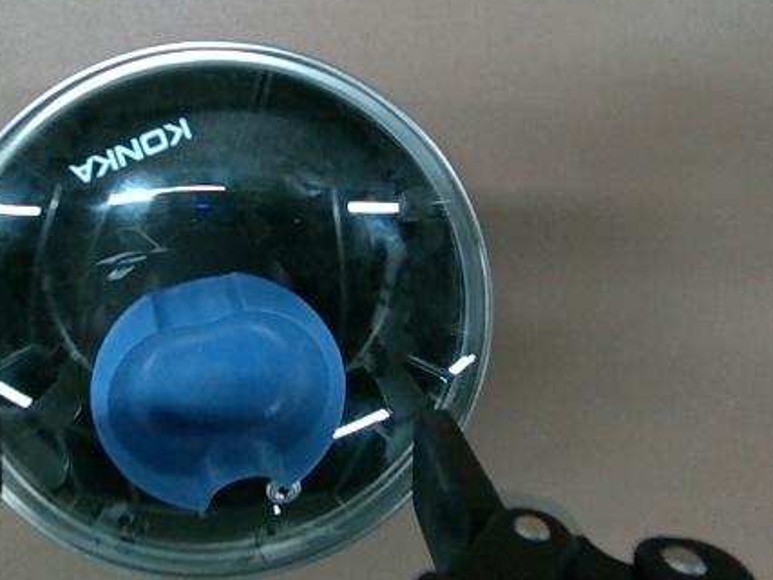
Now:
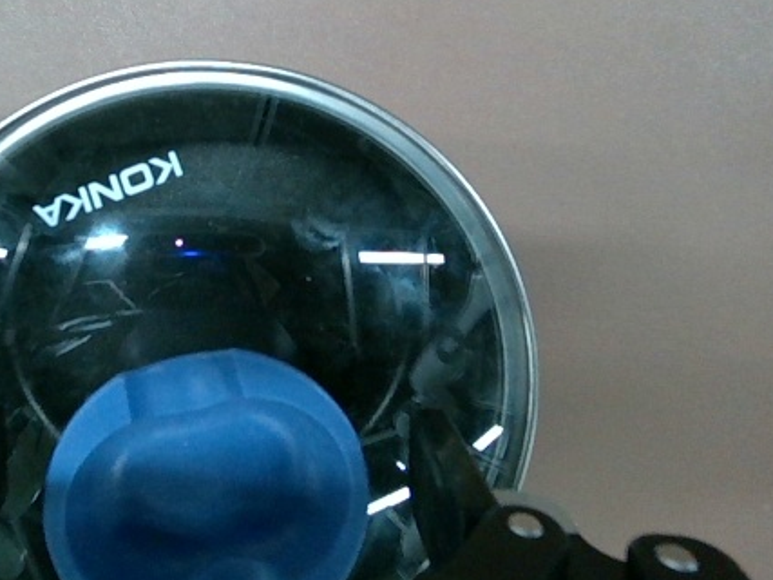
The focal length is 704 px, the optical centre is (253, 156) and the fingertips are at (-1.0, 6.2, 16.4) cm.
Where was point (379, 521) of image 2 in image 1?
[367, 433]
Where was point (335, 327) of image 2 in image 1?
[320, 259]
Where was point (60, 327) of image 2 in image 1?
[96, 264]
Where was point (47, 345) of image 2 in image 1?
[87, 278]
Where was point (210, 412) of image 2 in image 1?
[218, 323]
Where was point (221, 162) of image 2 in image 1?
[225, 126]
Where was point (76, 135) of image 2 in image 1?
[102, 106]
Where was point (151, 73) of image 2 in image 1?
[161, 53]
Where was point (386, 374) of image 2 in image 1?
[363, 297]
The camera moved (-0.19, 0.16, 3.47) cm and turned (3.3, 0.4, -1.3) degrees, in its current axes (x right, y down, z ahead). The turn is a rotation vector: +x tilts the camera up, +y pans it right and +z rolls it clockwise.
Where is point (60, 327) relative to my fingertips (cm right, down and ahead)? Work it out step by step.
In image 1: (96, 264)
Lens distortion: small
Corrected for the turn = (96, 264) rotated by (-3.3, -0.4, 1.3) degrees = (86, 302)
Shift in x = 86 − 60 = 26 px
Pixels from centre = 86 − 253 = -167 px
Depth = (focal length × move right − pixels from centre × move ahead) / shift = (704 × (-0.19) − (-167) × 3.47) / 26 = (-133.76 − (-579.49)) / 26 = 445.73 / 26 = 17.1 cm
Right of the camera = (x − centre x) × depth / focal length = (60 − 253) × 17.1 / 704 = -4.7 cm
Down from the camera = (y − centre y) × depth / focal length = (327 − 156) × 17.1 / 704 = 4.2 cm
From the fingertips = (right, down, depth) − fingertips = (-4.7, 4.2, 17.1) − (-1.0, 6.2, 16.4) = (-3.7, -2.0, 0.7) cm
If I closed now, would that point be between the fingertips? no
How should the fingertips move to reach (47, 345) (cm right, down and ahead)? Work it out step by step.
In image 1: (87, 278)
Lens distortion: small
Corrected for the turn = (87, 278) rotated by (-3.3, -0.4, 1.3) degrees = (77, 317)
Shift in x = 77 − 47 = 30 px
Pixels from centre = 77 − 253 = -176 px
Depth = (focal length × move right − pixels from centre × move ahead) / shift = (704 × (-0.19) − (-176) × 3.47) / 30 = (-133.76 − (-610.72)) / 30 = 476.96 / 30 = 15.9 cm
Right of the camera = (x − centre x) × depth / focal length = (47 − 253) × 15.9 / 704 = -4.7 cm
Down from the camera = (y − centre y) × depth / focal length = (345 − 156) × 15.9 / 704 = 4.3 cm
From the fingertips = (right, down, depth) − fingertips = (-4.7, 4.3, 15.9) − (-1.0, 6.2, 16.4) = (-3.7, -1.9, -0.5) cm
If I closed now, would that point be between the fingertips? no
